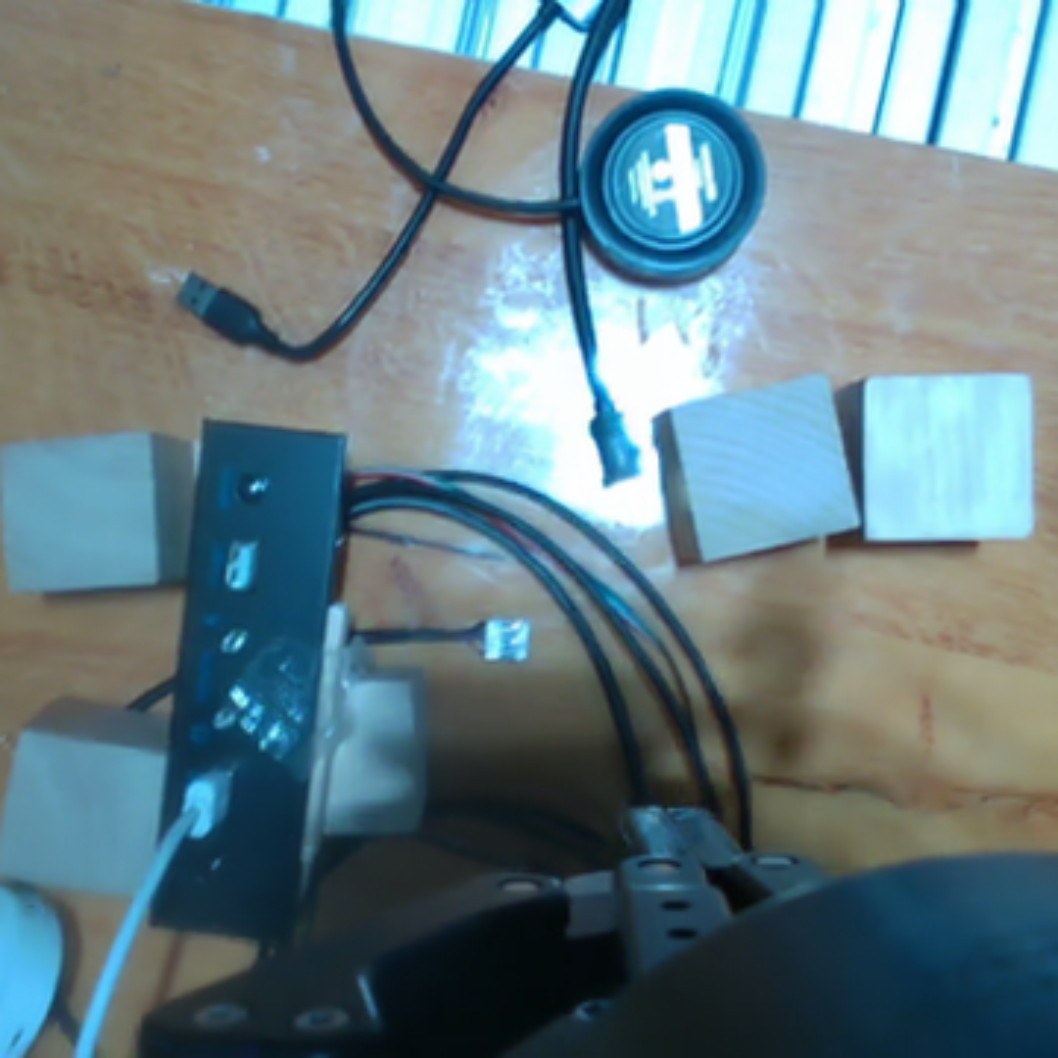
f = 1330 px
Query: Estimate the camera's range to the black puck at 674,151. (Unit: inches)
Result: roughly 17.0 inches
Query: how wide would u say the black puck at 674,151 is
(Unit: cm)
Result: roughly 5.7 centimetres
